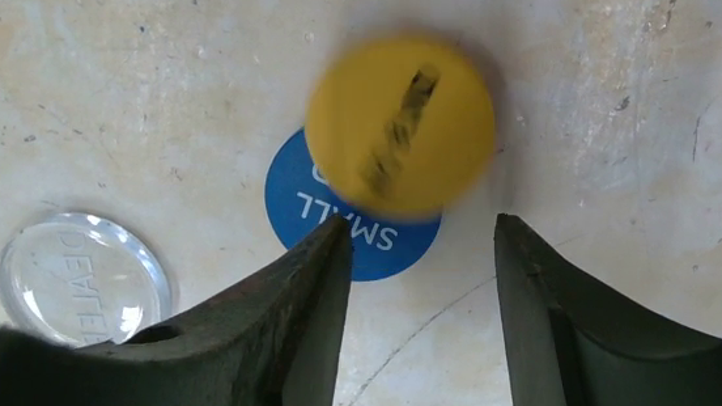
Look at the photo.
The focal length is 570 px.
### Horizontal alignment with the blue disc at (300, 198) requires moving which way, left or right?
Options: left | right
left

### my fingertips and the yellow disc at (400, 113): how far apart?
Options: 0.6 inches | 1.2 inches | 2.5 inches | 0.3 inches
1.2 inches

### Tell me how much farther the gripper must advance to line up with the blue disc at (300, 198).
0.3 inches

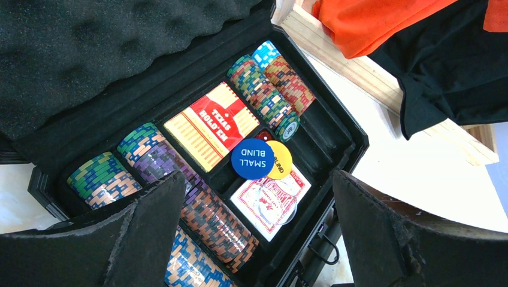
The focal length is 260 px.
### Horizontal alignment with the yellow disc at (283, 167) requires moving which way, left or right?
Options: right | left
right

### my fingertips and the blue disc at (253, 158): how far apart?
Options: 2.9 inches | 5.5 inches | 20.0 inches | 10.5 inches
5.5 inches

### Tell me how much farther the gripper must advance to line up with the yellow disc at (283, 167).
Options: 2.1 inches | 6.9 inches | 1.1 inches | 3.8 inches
3.8 inches

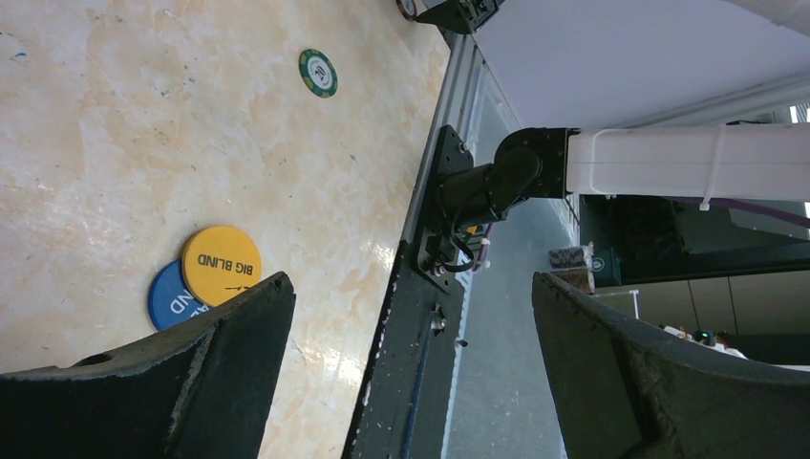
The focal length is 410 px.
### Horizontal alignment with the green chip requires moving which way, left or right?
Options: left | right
left

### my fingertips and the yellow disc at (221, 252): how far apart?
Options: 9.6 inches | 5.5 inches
5.5 inches

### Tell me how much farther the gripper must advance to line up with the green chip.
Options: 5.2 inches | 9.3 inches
9.3 inches

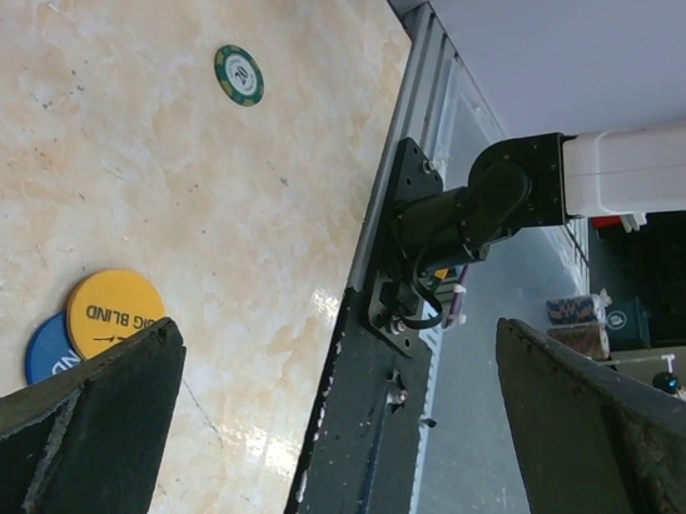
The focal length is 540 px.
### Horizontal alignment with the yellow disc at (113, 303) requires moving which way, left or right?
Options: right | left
left

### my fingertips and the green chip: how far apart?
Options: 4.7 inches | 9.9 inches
9.9 inches

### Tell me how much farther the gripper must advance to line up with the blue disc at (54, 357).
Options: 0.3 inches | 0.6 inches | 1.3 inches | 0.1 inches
1.3 inches

